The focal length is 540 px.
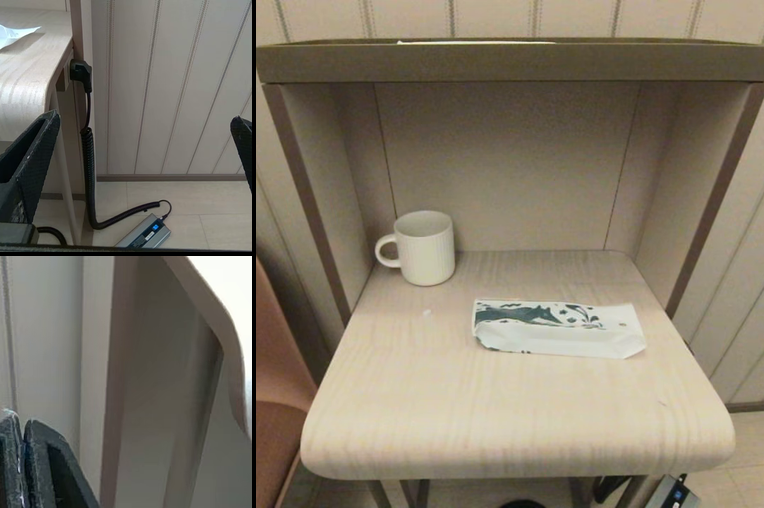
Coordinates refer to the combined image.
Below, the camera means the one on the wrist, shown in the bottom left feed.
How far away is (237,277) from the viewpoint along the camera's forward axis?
33.6 centimetres

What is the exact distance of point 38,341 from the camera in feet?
1.998

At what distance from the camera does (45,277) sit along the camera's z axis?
561 mm

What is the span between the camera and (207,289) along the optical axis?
0.328 metres

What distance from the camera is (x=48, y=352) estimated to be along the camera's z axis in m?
0.622
